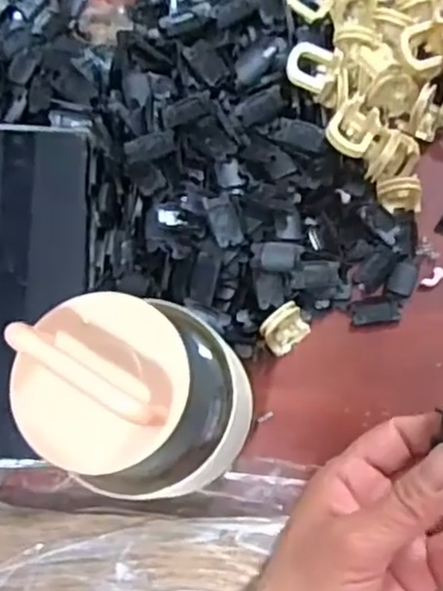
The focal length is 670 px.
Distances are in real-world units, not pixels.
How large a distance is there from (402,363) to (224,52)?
17.5cm

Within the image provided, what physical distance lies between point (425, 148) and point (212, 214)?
0.116 meters

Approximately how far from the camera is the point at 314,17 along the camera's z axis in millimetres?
349

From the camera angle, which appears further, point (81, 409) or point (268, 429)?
point (268, 429)

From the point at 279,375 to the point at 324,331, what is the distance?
31 millimetres

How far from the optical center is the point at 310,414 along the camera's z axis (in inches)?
12.54

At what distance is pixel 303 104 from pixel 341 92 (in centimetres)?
2.1

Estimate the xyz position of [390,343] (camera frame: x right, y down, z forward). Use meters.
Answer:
(0.083, 0.023, 0.318)

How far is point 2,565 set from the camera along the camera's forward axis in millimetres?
310

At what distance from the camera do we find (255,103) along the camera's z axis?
0.332 meters

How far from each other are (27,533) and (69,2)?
28.2 centimetres

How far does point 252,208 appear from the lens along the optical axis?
32.3 cm

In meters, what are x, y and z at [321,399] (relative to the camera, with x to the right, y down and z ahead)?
(0.049, 0.051, 0.319)

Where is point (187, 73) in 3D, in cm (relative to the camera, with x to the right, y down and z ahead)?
(-1.4, -10.6, 34.0)

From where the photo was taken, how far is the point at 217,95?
33.4cm

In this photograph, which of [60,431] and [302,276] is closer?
[60,431]

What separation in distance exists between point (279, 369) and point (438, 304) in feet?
0.275

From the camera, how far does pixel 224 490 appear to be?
316mm

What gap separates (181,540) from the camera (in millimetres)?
296

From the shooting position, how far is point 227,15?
1.131ft
